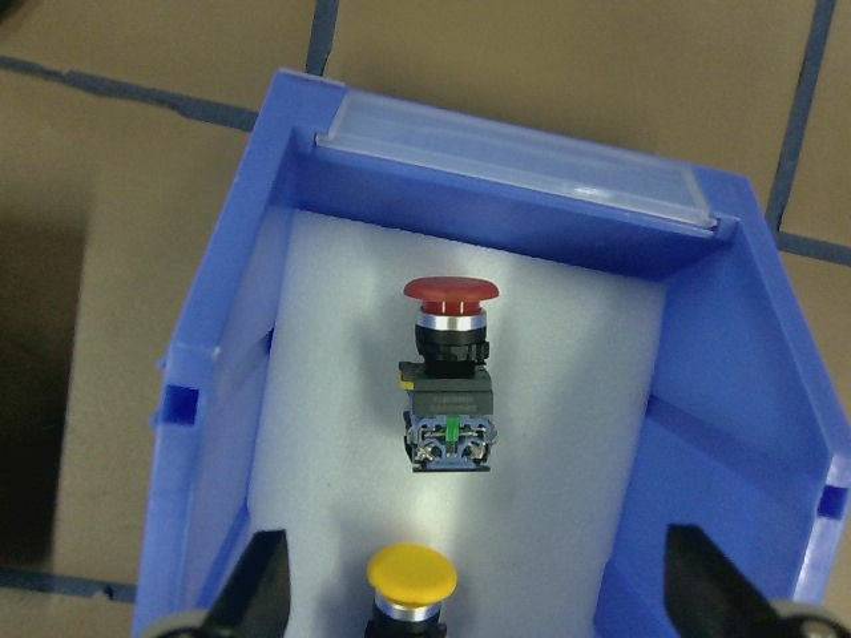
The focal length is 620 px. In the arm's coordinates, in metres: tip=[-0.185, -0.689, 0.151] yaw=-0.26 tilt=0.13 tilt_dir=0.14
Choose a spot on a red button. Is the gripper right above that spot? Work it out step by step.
Red button: at (444, 295)
Going straight down, the gripper lands at: (432, 448)
Offset right in the image ≈ 0.004 m
Offset up in the image ≈ 0.062 m
Image right, in the arm's axes = (cos(yaw), sin(yaw)) = (cos(-0.26), sin(-0.26)) = (0.966, -0.257)
Image up, in the arm's axes = (-sin(yaw), cos(yaw)) = (0.257, 0.966)
Move = offset right * image right + offset up * image up = 0.004 * (0.966, -0.257) + 0.062 * (0.257, 0.966) = (0.020, 0.059) m
Goal = tip + move = (-0.185, -0.689) + (0.020, 0.059) = (-0.165, -0.630) m
Distance to move = sqrt(0.020^2 + 0.059^2) = 0.062 m
Lined up (within 0.02 m)? 0.062 >= 0.02, so no
